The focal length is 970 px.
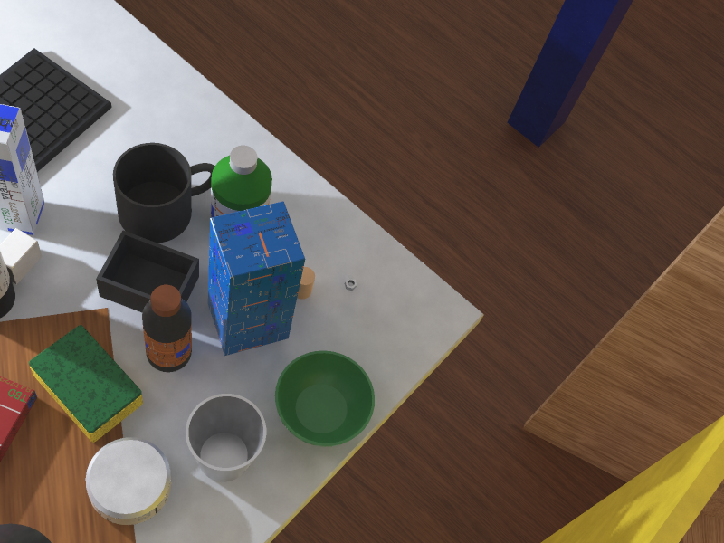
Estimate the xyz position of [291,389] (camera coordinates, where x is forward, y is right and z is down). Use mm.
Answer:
(1087, -79, 132)

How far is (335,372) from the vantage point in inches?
43.35

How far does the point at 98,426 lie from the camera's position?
1.011 m

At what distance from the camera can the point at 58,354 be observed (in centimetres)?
104.0

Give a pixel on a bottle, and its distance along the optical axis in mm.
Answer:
(167,329), 998 mm

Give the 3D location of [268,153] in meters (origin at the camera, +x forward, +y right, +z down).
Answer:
(1.244, -0.120, -0.151)

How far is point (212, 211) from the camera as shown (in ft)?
3.742

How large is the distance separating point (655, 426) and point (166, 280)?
961 mm

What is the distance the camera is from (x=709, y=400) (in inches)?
61.01

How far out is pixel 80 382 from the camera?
1029 millimetres

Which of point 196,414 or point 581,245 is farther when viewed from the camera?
point 581,245

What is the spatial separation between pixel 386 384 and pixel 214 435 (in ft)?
0.673

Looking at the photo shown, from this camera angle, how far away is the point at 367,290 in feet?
3.851

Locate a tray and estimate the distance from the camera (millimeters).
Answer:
(144, 271), 1137 millimeters

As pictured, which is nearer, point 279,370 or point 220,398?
point 220,398

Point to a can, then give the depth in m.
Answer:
(128, 481), 0.991 m

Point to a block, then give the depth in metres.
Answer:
[20, 254], 1.084 metres

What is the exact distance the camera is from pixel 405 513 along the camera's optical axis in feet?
5.980

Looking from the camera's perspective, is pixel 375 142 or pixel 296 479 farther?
pixel 375 142

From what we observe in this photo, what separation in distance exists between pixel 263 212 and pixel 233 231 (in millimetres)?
37

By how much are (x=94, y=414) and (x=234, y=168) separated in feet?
0.986
